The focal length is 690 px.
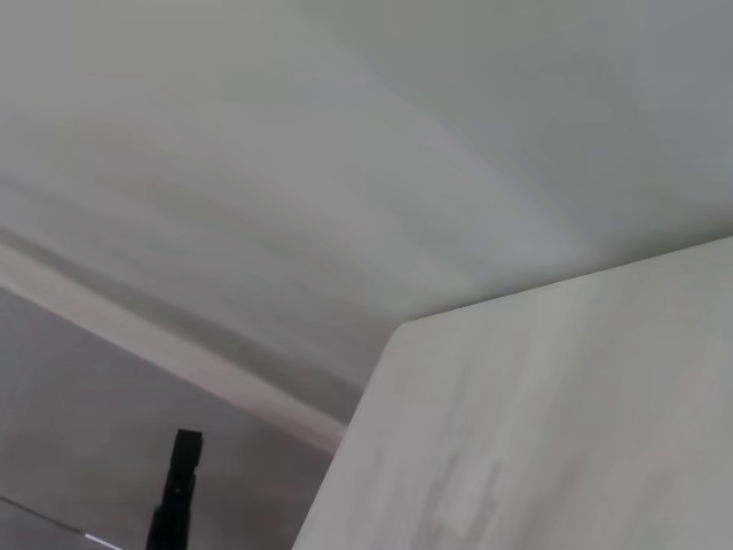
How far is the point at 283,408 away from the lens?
1.638 meters

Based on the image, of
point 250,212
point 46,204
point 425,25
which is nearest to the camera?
point 425,25

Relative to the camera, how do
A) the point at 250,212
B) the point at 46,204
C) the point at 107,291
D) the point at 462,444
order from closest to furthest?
the point at 462,444 → the point at 250,212 → the point at 46,204 → the point at 107,291

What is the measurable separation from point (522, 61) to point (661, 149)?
10.2 cm

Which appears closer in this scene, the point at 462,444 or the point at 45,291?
the point at 462,444

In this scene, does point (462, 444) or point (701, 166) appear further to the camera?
point (462, 444)

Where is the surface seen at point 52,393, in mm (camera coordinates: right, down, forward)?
(-696, 253, 1513)

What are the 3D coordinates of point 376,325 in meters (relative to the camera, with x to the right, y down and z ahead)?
(0.003, 0.069, 0.967)

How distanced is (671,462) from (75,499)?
1438 millimetres

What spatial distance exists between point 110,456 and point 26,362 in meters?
0.270

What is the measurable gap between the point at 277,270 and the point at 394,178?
38.2cm

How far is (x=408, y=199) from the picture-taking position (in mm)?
614

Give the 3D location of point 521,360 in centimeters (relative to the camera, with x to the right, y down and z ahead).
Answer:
(12.3, 7.0, 58.0)

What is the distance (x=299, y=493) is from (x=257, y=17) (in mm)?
1367

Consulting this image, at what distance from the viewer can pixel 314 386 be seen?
4.907 ft

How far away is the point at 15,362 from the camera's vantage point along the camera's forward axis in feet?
4.923

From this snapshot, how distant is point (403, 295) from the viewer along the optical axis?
32.30 inches

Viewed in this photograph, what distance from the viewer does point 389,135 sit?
538 millimetres

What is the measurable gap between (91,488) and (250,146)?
45.74 inches

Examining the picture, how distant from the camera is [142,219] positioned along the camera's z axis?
975 mm

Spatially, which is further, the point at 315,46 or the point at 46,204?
the point at 46,204

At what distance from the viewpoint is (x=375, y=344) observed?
1.045 m

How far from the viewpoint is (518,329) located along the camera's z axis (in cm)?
61.4
